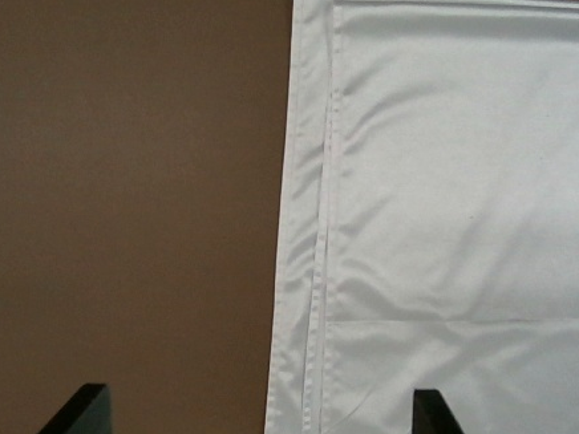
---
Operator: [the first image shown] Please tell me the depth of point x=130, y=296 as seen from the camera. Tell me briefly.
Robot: About 59.2 centimetres from the camera.
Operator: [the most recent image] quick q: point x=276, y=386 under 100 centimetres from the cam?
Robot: Yes
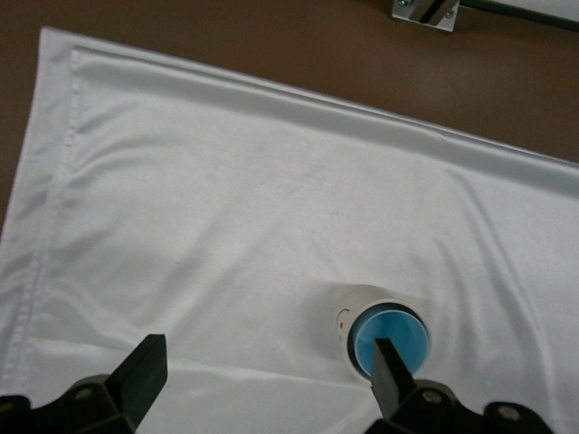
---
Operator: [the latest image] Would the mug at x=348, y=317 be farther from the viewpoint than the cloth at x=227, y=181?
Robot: No
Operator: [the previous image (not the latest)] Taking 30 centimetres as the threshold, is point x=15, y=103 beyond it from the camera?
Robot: Yes
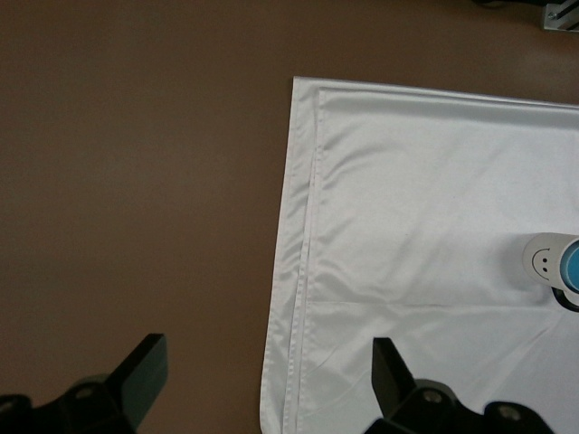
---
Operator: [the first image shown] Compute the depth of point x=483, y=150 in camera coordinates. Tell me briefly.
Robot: I'd say 57.5 centimetres.
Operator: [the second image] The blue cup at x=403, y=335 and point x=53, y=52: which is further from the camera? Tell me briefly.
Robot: Point x=53, y=52 is more distant.
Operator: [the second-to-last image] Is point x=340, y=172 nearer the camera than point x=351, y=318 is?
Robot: No
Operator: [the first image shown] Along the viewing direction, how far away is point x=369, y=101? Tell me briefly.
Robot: Its depth is about 57.2 centimetres.
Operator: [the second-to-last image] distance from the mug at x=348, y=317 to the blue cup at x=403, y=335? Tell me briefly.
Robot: I get 5.8 centimetres.
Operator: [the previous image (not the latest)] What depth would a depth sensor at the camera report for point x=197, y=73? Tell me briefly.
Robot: Roughly 42.5 centimetres.
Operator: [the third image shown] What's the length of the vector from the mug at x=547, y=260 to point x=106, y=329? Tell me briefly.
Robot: Somewhere around 72.3 centimetres.
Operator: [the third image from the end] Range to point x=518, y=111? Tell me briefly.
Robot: Point x=518, y=111 sits about 57.1 centimetres away.
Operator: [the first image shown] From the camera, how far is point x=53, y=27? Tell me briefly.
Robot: Close to 56.9 centimetres.
